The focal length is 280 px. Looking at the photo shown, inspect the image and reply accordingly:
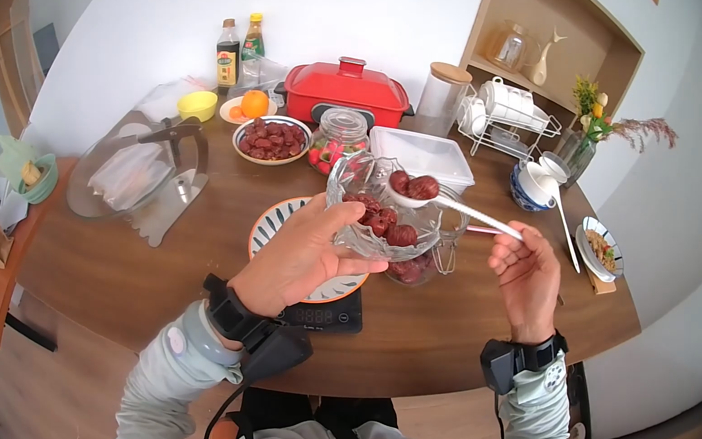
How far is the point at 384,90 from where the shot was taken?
0.636 m

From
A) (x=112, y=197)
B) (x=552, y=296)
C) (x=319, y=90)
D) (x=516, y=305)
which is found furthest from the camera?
(x=319, y=90)

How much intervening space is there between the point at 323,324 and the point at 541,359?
284mm

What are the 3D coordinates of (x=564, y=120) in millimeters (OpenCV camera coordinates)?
(863, -391, 822)

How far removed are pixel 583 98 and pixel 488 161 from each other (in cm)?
42.3

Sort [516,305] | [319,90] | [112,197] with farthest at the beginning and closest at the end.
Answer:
[319,90], [112,197], [516,305]

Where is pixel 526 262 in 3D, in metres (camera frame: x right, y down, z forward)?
(0.196, 0.049, 0.265)

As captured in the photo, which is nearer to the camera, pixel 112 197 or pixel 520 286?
pixel 520 286

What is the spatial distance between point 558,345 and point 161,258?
56.1 centimetres

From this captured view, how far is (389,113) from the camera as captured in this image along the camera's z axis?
25.65 inches

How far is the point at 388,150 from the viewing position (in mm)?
566

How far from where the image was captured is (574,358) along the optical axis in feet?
1.452

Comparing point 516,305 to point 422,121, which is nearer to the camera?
point 516,305

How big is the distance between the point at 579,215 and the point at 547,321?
0.786m

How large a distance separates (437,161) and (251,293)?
0.577 meters

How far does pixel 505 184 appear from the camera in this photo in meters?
0.695

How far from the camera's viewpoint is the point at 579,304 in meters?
0.487

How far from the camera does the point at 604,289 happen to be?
18.96 inches

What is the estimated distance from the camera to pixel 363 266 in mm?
270

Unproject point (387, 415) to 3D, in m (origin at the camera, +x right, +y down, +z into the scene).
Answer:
(0.080, 0.424, 0.490)

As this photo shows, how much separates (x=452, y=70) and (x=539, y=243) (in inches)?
17.88

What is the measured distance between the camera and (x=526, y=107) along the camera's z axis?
1.998ft
